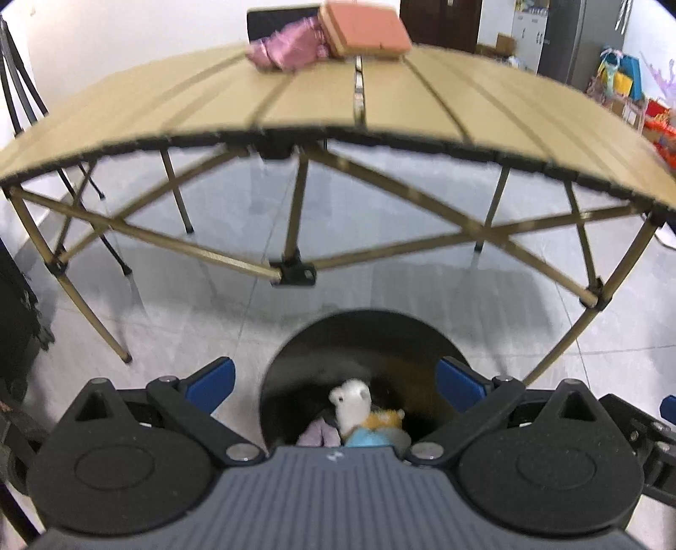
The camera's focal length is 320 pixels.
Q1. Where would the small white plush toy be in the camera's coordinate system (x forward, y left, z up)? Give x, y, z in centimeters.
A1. [45.3, -2.1, -17.4]

